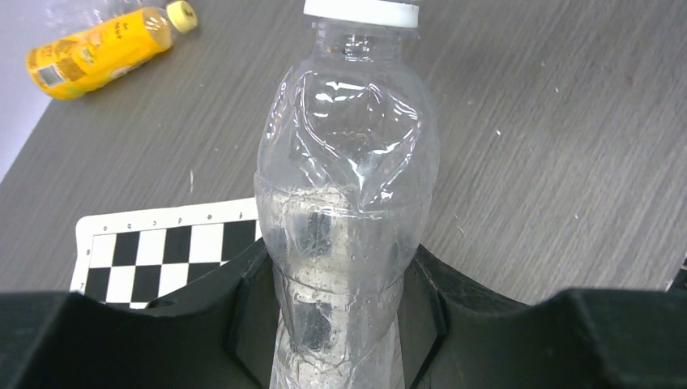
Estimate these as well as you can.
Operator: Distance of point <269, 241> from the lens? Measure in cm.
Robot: 9.9
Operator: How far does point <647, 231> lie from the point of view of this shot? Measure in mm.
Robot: 212
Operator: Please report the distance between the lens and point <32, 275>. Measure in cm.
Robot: 42.4
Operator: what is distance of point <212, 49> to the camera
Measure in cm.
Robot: 40.0
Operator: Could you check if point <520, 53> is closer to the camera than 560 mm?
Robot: Yes
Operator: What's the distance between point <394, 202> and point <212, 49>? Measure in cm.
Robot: 39.1
